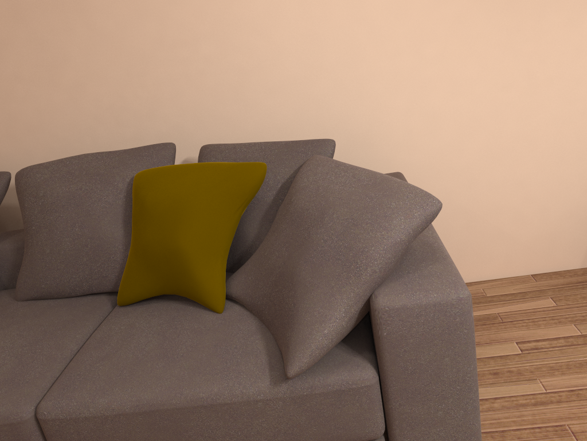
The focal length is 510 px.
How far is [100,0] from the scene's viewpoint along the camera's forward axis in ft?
8.08

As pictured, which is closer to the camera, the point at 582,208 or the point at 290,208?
the point at 290,208

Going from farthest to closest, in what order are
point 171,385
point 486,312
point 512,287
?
point 512,287
point 486,312
point 171,385

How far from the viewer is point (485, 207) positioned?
2.70 m

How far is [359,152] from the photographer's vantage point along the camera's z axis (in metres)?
2.64

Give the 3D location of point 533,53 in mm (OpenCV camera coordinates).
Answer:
(1149, -798, 2429)

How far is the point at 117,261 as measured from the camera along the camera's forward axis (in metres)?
2.09

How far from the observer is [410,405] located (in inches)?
55.5

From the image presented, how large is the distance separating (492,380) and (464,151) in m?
1.14

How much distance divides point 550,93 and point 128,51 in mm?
2090

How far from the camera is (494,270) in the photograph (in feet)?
9.25

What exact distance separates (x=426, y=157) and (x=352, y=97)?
0.49 meters

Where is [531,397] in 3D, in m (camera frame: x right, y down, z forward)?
(0.91, 0.67, 1.95)

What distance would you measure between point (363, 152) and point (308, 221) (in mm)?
1185

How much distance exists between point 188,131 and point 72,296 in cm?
100

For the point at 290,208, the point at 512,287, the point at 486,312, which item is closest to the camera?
the point at 290,208

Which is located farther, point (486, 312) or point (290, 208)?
point (486, 312)

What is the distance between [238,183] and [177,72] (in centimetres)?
104

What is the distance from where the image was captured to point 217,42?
2.50m

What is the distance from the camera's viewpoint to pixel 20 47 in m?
2.56

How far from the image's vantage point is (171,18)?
247 cm

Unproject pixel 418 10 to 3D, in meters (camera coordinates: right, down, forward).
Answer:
(0.59, -0.99, 2.40)

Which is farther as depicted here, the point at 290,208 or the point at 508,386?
the point at 508,386
